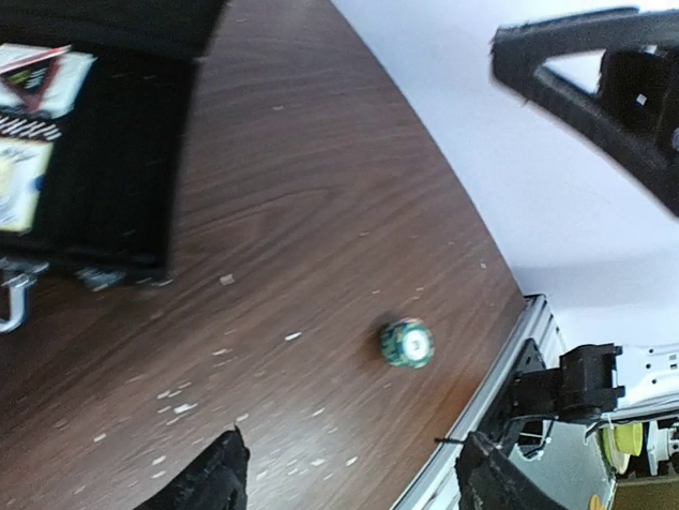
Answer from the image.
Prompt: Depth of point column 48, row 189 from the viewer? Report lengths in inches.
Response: 7.3

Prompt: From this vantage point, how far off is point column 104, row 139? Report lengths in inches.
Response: 8.7

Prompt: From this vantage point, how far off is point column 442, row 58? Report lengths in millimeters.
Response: 503

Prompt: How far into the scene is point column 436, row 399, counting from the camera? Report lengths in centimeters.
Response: 34.1

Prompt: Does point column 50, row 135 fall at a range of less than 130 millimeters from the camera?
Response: nope

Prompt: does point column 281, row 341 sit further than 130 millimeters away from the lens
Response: yep

